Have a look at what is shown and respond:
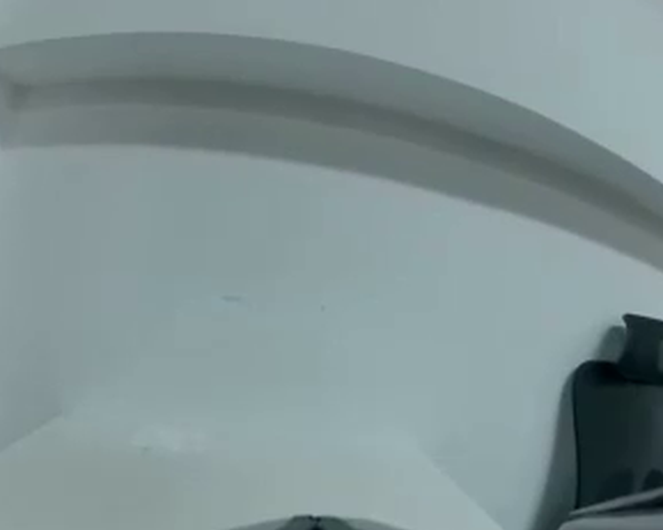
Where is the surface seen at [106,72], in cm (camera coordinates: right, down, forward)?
(-44.8, -41.9, 62.3)

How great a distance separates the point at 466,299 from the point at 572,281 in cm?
31.9

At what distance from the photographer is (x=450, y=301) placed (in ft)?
2.350

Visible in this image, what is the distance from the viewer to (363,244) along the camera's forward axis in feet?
2.294

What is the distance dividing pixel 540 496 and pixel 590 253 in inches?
26.09

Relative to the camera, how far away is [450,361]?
70.2 centimetres

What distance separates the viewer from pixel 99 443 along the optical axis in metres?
0.471

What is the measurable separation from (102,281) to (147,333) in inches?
5.56

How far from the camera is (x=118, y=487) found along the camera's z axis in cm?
36.3

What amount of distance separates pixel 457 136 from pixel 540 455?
0.804 meters

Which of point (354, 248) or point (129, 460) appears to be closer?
point (129, 460)

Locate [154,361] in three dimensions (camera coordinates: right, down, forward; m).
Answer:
(-0.345, 0.176, 0.606)

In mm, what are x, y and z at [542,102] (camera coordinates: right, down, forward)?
(411, -339, 629)

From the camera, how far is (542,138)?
0.702 m

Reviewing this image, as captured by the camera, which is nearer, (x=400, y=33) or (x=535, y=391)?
(x=400, y=33)

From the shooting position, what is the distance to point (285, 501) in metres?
0.412

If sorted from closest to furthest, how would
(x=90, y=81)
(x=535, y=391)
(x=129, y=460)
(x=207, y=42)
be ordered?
(x=129, y=460)
(x=207, y=42)
(x=90, y=81)
(x=535, y=391)

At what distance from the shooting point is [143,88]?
66.3 centimetres

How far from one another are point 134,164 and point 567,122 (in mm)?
865

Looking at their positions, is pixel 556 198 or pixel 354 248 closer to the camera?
pixel 354 248

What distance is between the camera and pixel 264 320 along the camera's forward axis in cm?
65.1

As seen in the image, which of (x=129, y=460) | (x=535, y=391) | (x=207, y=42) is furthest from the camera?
(x=535, y=391)

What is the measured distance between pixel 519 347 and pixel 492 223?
0.956 ft
